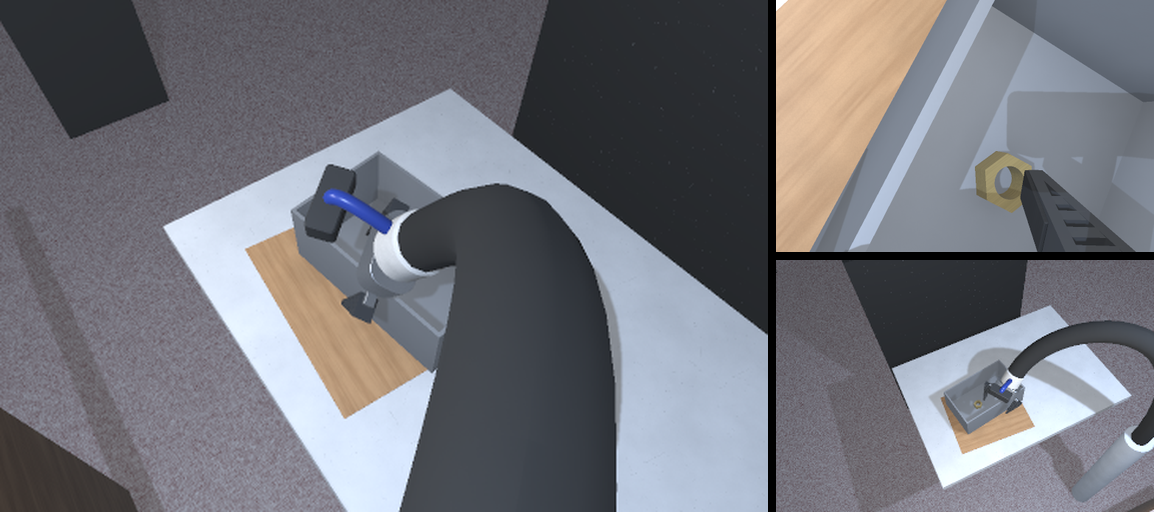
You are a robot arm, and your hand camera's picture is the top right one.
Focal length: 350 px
Query: how far ahead of the gripper tips is the bin along its axis
Reply in plain English.
Result: About 95 millimeters along the axis.
Query: From the fingertips, how far forward (along the gripper axis) is the nut? Reply in plain English.
Result: That'd be 58 millimeters.
Query: What lateral offset separates the bin from the gripper's fingertips? Reply in plain English.
Result: 61 millimeters to the right, approximately.
Query: Is the gripper to the left of the nut in the image?
Result: yes
